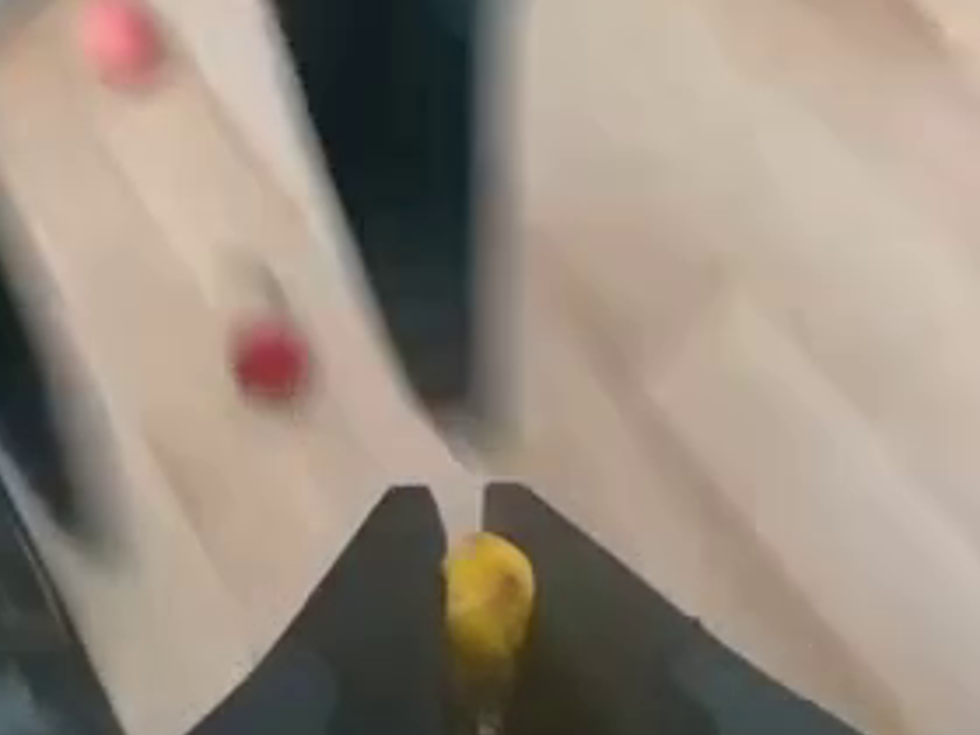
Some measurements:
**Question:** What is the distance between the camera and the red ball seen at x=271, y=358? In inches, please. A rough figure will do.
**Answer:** 15 in

